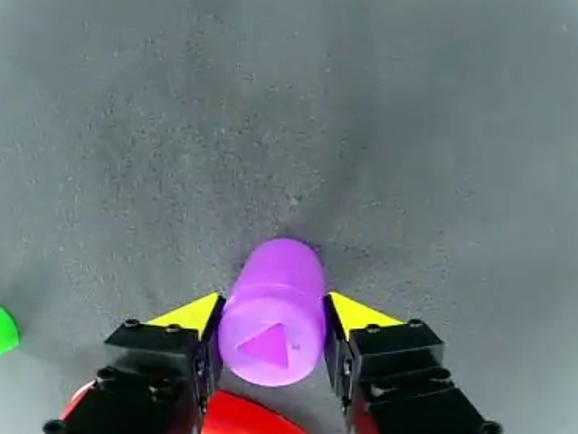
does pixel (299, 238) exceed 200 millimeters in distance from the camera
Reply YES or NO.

NO

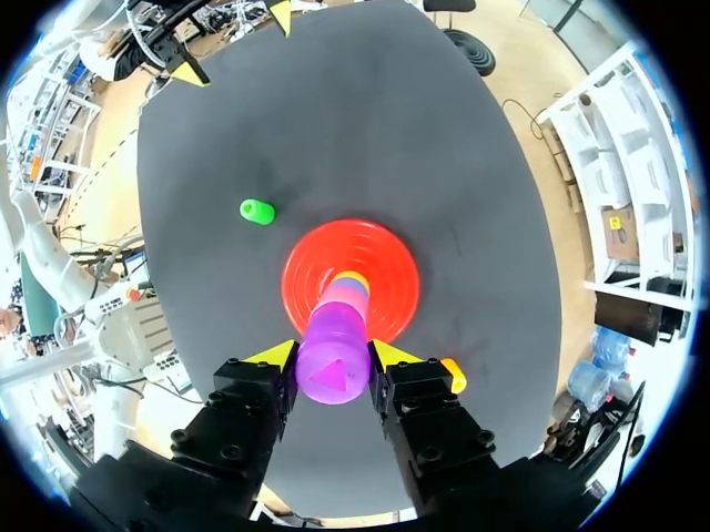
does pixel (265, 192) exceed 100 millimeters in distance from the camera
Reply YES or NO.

YES

